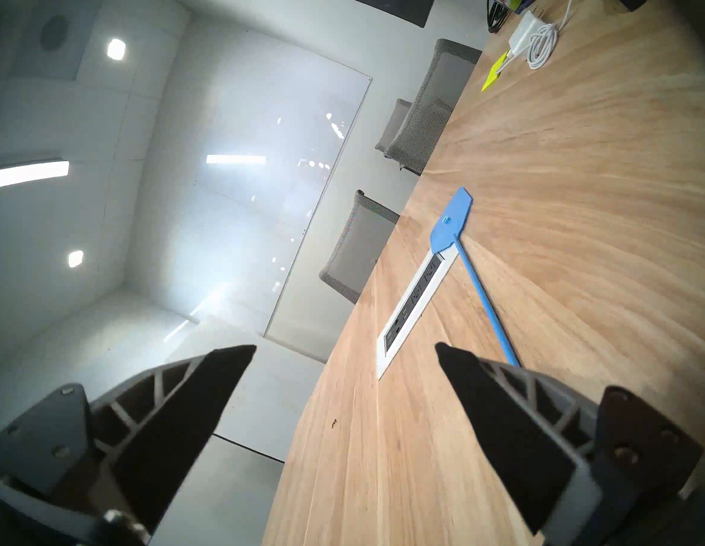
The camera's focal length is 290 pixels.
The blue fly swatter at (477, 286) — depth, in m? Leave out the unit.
0.296
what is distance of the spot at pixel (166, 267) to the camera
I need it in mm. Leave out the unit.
2983
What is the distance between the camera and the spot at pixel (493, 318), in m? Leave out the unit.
0.247
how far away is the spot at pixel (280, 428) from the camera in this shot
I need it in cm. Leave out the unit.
219.7
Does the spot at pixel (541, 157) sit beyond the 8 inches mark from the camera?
Yes.
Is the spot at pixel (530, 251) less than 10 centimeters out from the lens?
No.
